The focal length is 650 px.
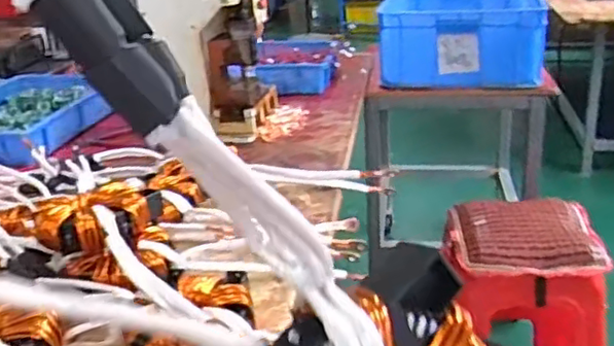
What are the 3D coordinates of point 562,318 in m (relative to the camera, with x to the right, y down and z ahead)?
(0.503, 0.286, 1.282)

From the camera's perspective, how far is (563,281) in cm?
126.2

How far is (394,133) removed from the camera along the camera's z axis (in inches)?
103.63

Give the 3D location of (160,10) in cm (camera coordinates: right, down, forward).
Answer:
(-27.5, -30.6, 121.5)

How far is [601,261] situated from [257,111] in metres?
0.729

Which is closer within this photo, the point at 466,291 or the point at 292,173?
the point at 292,173

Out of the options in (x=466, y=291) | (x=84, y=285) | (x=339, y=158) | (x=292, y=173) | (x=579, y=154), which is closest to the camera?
(x=84, y=285)

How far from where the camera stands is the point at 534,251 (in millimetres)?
1285

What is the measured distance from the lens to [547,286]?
1.290 meters

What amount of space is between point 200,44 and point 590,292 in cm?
88.4

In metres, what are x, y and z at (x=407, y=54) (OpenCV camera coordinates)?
(0.249, -0.293, 1.592)

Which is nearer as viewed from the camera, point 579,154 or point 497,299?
point 497,299

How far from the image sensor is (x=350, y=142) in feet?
4.123

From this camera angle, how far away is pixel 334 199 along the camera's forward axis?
3.450 feet

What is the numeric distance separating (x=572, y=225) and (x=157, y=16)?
93.0 cm

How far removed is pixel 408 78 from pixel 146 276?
1.069 m

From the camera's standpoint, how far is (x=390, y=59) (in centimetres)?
160.5

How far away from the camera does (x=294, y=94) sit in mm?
1553

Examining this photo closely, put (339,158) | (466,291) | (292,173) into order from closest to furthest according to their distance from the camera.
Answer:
(292,173), (339,158), (466,291)

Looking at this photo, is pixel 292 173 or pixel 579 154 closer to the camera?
pixel 292 173

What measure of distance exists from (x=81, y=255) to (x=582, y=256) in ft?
3.066

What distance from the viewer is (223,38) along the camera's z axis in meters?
1.261

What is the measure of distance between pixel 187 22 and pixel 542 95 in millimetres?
855
